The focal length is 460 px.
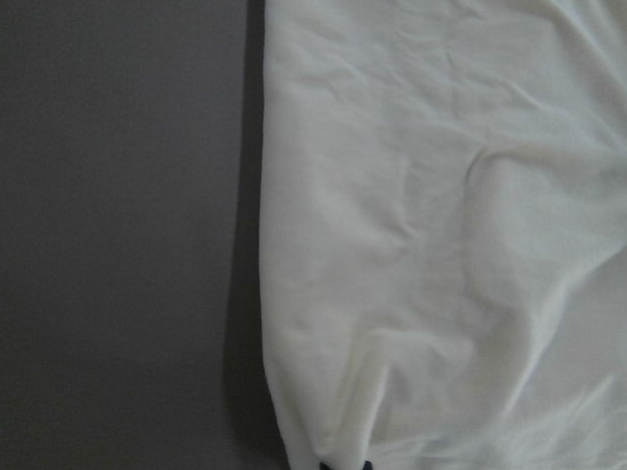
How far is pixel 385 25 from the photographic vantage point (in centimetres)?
19.3

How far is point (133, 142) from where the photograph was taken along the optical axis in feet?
0.522

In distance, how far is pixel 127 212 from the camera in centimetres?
15.6

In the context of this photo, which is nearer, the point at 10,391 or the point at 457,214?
the point at 10,391

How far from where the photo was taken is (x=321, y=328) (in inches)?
6.13

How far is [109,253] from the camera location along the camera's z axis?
152 mm

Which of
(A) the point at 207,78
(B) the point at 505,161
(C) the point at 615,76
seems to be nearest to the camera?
(A) the point at 207,78

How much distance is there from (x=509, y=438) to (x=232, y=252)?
12.5 centimetres

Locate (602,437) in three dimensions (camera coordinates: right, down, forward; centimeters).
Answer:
(12.1, 8.5, 19.3)

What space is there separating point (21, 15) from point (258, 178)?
0.306 feet

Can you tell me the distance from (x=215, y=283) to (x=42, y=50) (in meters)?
0.096

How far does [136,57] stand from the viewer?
163 mm

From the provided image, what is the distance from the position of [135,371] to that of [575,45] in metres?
0.236

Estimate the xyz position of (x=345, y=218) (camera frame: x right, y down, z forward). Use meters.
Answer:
(0.012, -0.006, 0.168)

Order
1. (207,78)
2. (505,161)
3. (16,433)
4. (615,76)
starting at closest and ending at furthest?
(16,433) < (207,78) < (505,161) < (615,76)

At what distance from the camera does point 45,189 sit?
0.149m

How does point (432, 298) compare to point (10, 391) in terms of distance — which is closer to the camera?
point (10, 391)

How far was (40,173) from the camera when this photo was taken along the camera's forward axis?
0.489 feet

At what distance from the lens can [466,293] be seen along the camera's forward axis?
180 mm

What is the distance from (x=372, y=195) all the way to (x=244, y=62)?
0.230 feet

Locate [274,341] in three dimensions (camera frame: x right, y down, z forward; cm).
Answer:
(-1.3, 3.5, 15.0)

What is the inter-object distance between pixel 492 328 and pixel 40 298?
159 millimetres

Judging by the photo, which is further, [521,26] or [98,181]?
[521,26]
